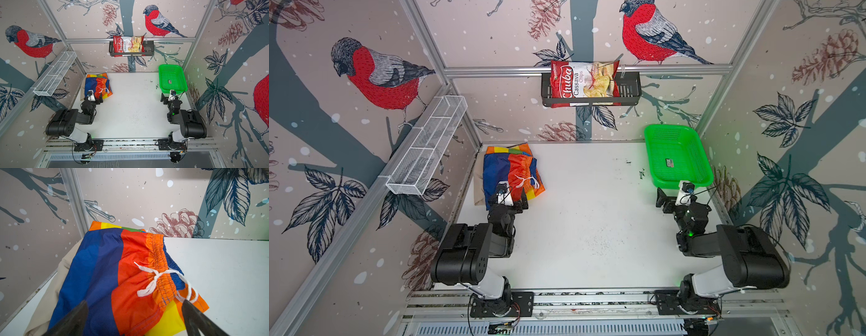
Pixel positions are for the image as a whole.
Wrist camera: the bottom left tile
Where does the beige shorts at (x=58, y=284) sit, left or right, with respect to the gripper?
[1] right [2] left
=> 2
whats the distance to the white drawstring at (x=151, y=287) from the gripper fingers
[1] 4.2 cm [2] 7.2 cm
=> 2
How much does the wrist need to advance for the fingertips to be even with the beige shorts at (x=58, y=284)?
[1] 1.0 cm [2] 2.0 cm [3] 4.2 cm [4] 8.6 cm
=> 4
